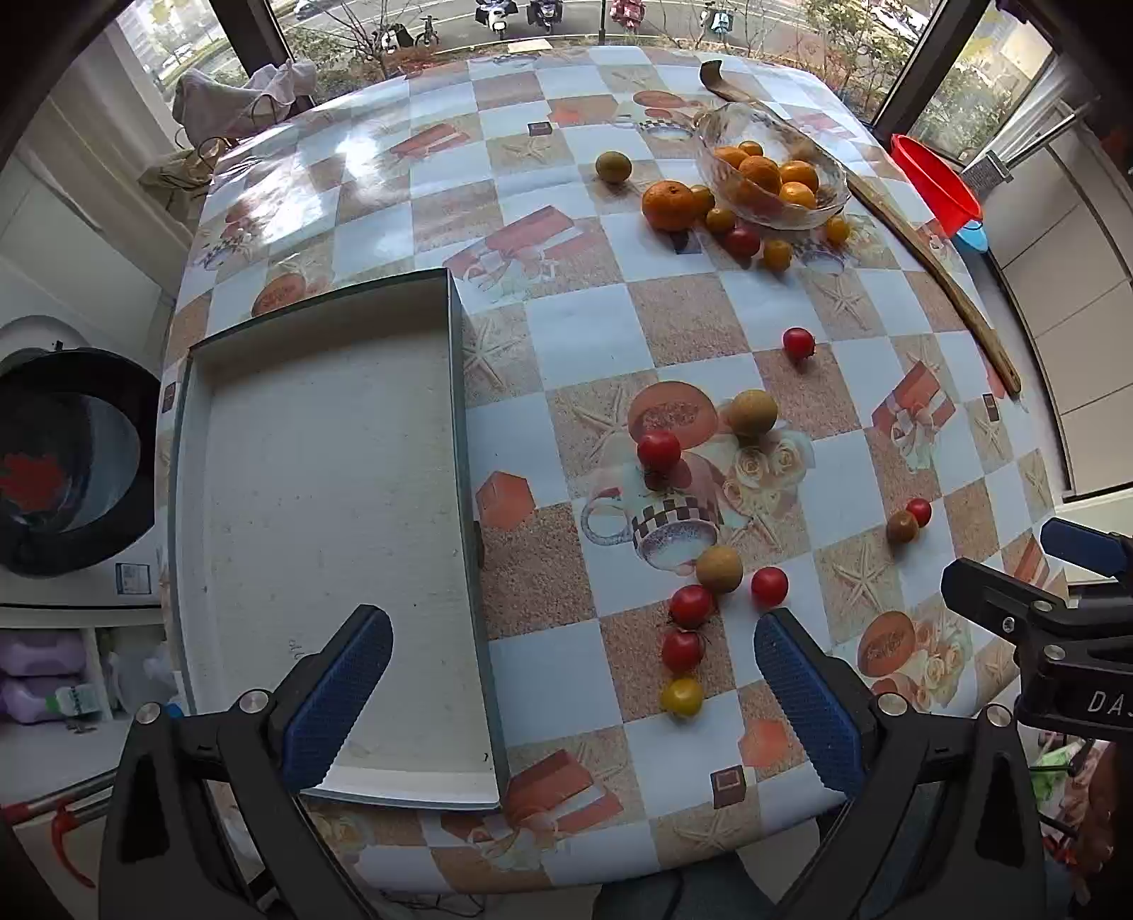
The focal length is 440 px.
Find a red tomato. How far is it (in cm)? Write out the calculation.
Pixel: (690, 605)
Endpoints: (674, 622), (707, 589)
Size in pixels = √((707 - 674)² + (622 - 589)²) = 47 px
True size ≈ 2.3 cm
Distance = focal length × true size / size in pixels = 440 × 2.3 / 47 = 21.5 cm
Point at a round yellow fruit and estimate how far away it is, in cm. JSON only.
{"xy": [611, 164], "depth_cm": 25.7}
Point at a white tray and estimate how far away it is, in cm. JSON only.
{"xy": [320, 490], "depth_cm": 22.8}
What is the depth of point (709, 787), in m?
0.197
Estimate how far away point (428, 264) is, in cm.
26.0
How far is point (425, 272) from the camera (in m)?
0.220
